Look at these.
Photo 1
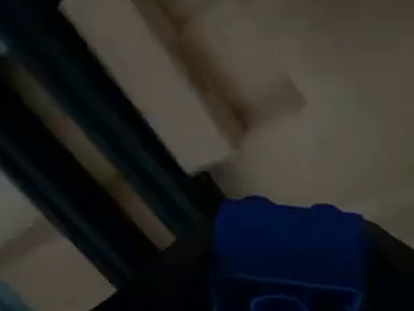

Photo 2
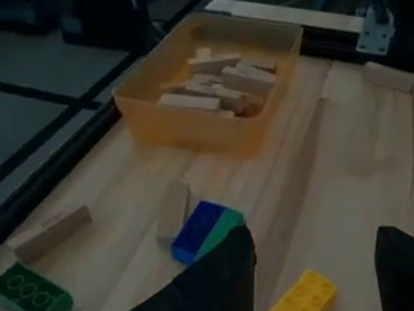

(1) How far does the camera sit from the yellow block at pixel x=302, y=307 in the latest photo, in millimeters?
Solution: 340
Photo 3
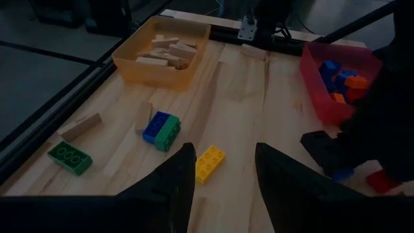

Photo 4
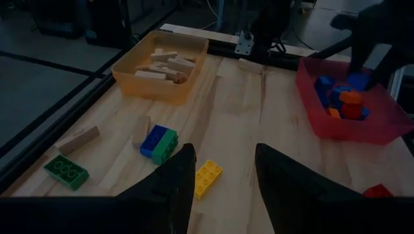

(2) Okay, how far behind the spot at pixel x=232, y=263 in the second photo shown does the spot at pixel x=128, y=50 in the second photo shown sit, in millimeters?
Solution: 2495
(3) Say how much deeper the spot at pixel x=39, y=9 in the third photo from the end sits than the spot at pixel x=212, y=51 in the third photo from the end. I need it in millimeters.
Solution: 2012
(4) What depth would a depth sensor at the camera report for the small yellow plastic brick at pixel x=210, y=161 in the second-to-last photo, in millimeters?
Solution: 358
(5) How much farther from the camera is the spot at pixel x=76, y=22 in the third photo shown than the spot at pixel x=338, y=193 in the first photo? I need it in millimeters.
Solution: 2202
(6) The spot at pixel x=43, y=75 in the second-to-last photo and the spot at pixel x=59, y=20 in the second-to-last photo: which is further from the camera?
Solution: spot at pixel x=59, y=20 in the second-to-last photo
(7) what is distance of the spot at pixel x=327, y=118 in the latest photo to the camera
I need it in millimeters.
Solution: 433
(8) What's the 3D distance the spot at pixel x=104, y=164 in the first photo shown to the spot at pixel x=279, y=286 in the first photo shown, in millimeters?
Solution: 130
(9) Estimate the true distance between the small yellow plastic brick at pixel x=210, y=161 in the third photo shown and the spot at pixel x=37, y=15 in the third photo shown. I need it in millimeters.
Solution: 3062
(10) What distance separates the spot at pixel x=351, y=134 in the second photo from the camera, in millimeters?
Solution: 534
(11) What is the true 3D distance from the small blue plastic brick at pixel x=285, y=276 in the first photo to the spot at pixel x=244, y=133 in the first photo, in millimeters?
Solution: 93
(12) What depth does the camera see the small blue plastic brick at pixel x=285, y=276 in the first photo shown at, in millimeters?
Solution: 86
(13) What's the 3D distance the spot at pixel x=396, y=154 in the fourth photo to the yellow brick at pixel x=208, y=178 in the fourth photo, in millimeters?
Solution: 421
